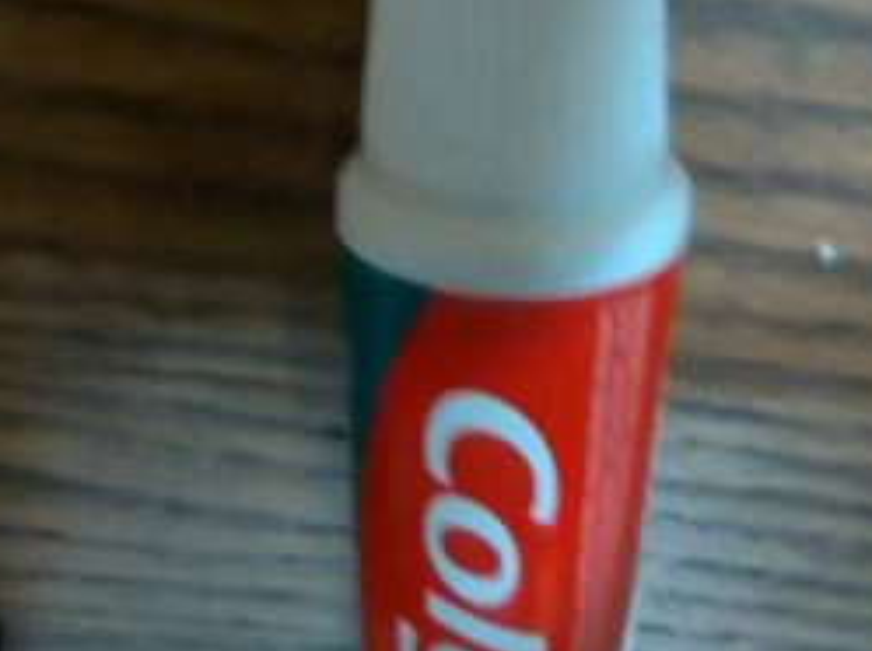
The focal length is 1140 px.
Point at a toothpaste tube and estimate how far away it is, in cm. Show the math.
Position in the image: (516, 190)
Edge pixels: (355, 358), (663, 358)
Size in the image = 663 - 355 = 308 px
Real size ≈ 1.9 cm
Depth = focal length · real size / size in the image = 1140 · 1.9 / 308 = 7.0 cm
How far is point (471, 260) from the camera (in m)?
0.065
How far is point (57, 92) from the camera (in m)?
0.077
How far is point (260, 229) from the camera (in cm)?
8.2
